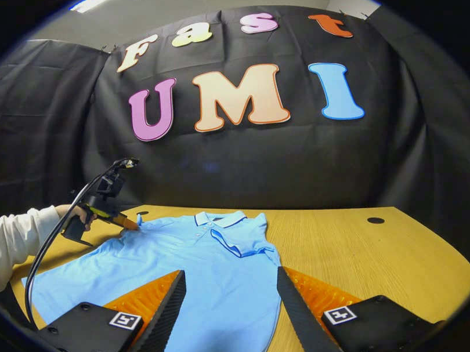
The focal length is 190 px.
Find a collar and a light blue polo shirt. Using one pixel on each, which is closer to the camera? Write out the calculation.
Collar: pixel (233, 217), depth: about 54.8 cm
Light blue polo shirt: pixel (213, 245), depth: about 40.1 cm
Comparison: 40.1 < 54.8
Answer: light blue polo shirt
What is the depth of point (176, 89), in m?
0.67
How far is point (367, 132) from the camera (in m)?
0.52
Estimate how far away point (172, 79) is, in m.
0.66
